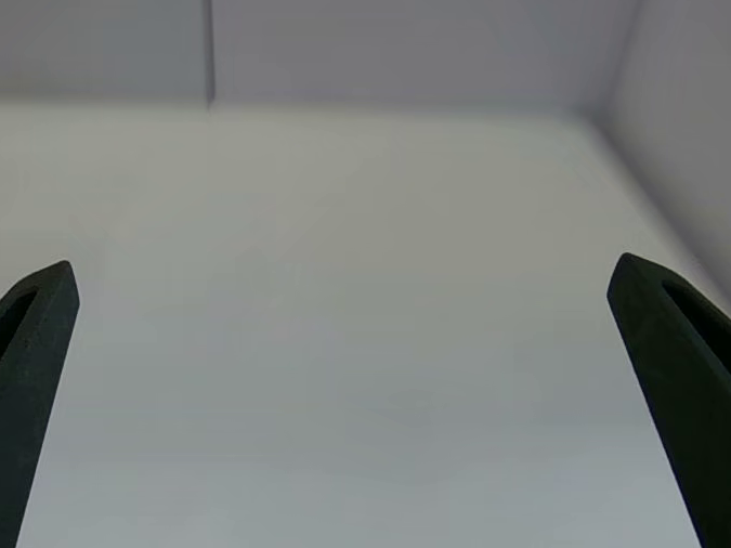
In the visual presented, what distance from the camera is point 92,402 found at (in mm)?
359

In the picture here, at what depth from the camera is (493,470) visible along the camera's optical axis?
0.347m

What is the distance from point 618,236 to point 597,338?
132 millimetres

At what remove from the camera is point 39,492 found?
0.308m

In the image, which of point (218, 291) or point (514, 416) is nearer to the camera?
point (514, 416)

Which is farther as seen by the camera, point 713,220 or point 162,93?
point 162,93

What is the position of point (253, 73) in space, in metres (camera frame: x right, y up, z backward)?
(-0.118, 0.207, -0.726)

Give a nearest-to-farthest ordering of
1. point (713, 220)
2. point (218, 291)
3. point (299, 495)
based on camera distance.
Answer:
point (299, 495)
point (218, 291)
point (713, 220)

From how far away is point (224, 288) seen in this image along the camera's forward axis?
0.454m

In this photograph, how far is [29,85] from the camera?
716 mm

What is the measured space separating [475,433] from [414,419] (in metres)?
0.032

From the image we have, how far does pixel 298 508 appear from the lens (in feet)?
1.041

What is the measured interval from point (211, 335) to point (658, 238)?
13.36 inches

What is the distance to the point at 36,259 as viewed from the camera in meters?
0.466

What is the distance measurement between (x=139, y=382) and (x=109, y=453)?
0.051 metres

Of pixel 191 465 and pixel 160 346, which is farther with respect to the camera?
pixel 160 346

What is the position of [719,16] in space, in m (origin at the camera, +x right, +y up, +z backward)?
(0.269, 0.197, -0.586)

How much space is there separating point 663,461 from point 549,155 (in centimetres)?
35.9

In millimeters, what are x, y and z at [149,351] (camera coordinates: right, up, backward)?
(-128, -46, -397)

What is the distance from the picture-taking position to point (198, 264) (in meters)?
0.474

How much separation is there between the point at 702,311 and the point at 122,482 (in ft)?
0.922

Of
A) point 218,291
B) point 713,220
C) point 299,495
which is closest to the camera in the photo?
point 299,495

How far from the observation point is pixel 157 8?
0.682 meters
